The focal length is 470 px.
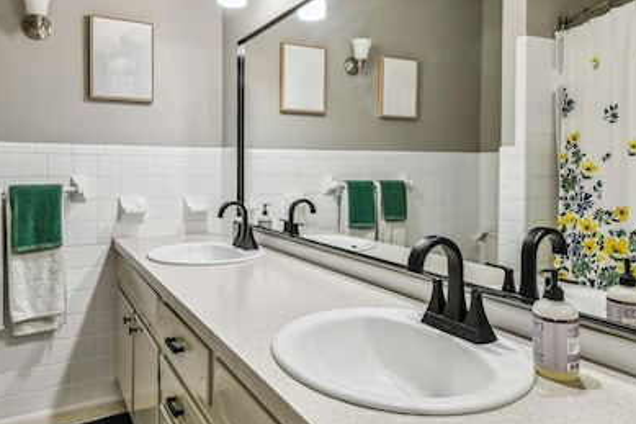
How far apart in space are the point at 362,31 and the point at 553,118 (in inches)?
28.8

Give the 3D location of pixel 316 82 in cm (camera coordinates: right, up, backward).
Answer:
(-1, 50, -179)

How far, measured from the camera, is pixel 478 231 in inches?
46.3

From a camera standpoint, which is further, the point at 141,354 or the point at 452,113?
the point at 141,354

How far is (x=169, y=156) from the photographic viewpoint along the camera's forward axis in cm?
238

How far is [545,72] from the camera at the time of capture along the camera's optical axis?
1.00 m

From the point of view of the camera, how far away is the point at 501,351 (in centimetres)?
91

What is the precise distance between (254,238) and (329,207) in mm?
462

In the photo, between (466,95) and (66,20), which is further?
(66,20)

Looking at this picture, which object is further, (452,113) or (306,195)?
(306,195)

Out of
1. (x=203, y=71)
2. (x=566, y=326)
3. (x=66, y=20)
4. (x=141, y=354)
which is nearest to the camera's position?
(x=566, y=326)

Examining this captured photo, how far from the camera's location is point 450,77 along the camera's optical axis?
3.95ft

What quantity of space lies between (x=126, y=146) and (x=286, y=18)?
102cm

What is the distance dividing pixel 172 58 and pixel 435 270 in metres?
1.79

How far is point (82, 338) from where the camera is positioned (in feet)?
7.41

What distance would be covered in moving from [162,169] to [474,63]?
1.72m

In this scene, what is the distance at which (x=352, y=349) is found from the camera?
1.10 meters

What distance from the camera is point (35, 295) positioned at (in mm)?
2049

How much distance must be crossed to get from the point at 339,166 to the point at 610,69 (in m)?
0.93

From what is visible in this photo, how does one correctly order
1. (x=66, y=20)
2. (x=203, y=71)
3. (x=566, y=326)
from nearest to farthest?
1. (x=566, y=326)
2. (x=66, y=20)
3. (x=203, y=71)

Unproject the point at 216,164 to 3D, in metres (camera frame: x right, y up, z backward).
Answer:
(-0.56, 0.27, -2.54)

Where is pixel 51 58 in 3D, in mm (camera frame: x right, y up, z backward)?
(-1245, 716, -2046)

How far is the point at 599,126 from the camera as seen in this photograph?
91cm
